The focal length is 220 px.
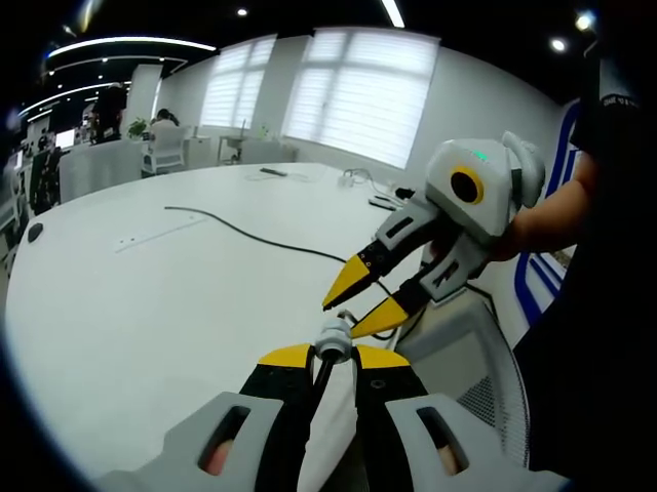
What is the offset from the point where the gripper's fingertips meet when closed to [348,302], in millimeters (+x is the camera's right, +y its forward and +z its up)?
(30, 305, -50)

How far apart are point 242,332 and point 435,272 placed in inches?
11.07

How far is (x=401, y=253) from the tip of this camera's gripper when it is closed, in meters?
0.10

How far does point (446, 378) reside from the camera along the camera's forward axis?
22.4cm

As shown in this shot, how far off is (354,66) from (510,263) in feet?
9.88

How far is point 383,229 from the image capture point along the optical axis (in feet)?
0.60

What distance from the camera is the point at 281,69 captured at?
2.48 m

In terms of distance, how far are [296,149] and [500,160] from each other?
3.08 m

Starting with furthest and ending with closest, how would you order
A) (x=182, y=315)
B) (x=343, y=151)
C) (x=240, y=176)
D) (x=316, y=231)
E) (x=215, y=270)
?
(x=343, y=151) → (x=240, y=176) → (x=316, y=231) → (x=215, y=270) → (x=182, y=315)

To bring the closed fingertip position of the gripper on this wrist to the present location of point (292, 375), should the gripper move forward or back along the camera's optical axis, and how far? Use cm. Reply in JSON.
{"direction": "back", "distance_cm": 3.9}

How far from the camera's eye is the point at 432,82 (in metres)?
1.76

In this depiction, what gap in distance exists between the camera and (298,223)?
0.69m

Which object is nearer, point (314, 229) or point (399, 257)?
point (399, 257)

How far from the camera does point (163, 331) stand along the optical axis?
0.778 ft

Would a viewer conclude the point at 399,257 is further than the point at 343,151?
No

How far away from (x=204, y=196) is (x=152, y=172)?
2353 millimetres

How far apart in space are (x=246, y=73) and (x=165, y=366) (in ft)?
14.38

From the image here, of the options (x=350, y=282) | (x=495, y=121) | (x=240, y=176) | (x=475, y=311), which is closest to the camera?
(x=350, y=282)

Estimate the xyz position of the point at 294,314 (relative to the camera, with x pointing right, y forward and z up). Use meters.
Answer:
(-0.065, 0.359, -0.114)

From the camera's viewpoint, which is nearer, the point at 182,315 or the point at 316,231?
the point at 182,315

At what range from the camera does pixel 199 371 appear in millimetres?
213

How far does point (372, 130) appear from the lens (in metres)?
2.33

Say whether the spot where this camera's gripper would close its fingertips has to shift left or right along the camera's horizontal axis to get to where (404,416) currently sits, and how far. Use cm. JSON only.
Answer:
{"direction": "right", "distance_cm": 1.9}

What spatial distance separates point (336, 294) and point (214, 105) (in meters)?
4.93

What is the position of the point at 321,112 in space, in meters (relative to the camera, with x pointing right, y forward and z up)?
(-0.130, 2.501, 1.821)

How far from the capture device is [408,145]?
220.4cm

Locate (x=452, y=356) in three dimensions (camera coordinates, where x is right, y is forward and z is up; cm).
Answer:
(16.8, 24.2, -15.1)
